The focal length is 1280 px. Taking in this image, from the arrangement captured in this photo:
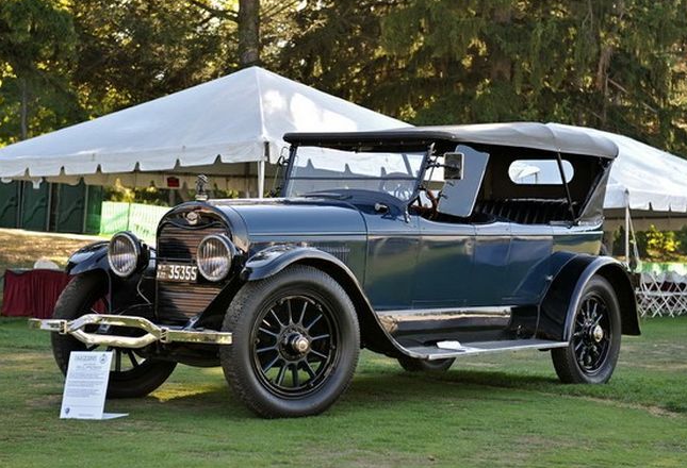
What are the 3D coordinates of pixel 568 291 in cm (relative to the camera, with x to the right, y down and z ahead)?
(173, 45, 988)

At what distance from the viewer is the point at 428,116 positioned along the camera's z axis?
88.5 ft

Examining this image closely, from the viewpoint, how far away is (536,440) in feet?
24.1

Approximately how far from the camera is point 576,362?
10020 mm

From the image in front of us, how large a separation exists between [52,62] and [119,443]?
65.8 ft

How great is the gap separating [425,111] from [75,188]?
17.3m

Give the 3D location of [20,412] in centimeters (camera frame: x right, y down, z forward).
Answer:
(-201, 111, 799)

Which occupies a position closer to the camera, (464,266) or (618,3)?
(464,266)

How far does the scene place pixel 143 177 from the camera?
1916 centimetres

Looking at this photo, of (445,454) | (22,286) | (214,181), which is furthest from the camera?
(214,181)

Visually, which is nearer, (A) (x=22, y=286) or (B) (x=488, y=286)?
(B) (x=488, y=286)

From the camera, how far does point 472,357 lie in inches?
493

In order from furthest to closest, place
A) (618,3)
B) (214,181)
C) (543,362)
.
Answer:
(618,3) > (214,181) > (543,362)

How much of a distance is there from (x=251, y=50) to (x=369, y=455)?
22228 millimetres

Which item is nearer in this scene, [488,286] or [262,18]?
[488,286]

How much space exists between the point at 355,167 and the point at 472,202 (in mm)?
896

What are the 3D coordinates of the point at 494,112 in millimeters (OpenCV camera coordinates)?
(3145, -2536, 26724)

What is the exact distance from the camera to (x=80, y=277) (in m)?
8.81

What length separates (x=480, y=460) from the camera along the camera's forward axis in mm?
6668

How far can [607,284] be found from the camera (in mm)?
10285

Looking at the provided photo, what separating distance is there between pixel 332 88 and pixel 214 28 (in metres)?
3.09

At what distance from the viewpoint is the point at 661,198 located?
67.5ft

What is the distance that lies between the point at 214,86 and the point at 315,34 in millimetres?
12040
